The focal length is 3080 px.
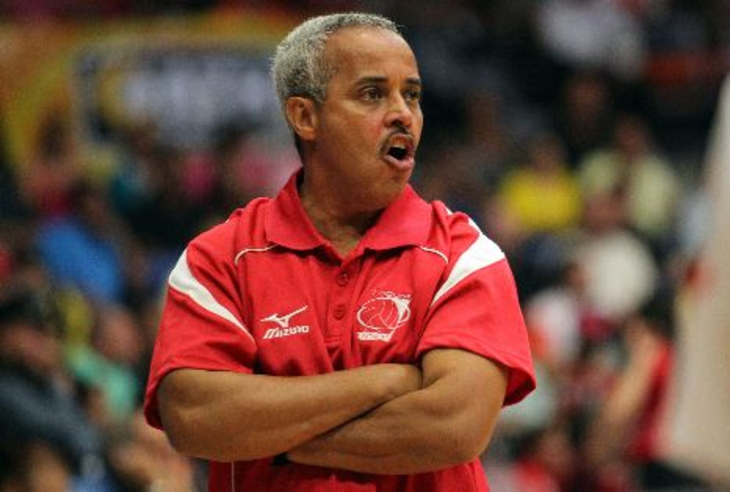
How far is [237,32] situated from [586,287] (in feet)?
8.85

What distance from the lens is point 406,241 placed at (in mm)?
7059

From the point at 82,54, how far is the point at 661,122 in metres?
5.48

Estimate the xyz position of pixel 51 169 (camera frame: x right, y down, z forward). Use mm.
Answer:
(-1723, -420, 16937)

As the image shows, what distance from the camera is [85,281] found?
1605 centimetres

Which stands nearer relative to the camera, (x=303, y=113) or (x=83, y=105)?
(x=303, y=113)

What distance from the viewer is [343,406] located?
6.61m

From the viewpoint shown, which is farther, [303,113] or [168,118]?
[168,118]

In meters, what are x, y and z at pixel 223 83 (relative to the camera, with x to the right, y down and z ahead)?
(-0.87, -1.00, 18.97)

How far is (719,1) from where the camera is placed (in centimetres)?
2297

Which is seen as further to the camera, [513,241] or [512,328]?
[513,241]

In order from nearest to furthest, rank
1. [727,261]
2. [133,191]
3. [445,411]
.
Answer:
[727,261], [445,411], [133,191]

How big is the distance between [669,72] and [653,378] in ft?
15.2

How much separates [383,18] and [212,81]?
1173cm

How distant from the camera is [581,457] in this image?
57.5 feet

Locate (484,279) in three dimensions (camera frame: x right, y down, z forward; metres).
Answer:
(0.27, 0.08, 6.99)

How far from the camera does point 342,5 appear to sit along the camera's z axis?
20.1m

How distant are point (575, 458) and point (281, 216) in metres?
10.4

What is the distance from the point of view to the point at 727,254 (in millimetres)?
4547

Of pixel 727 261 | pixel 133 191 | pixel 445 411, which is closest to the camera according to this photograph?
pixel 727 261

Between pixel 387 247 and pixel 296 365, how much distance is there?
383 millimetres

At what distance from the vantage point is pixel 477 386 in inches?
264

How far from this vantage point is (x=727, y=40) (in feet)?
73.4
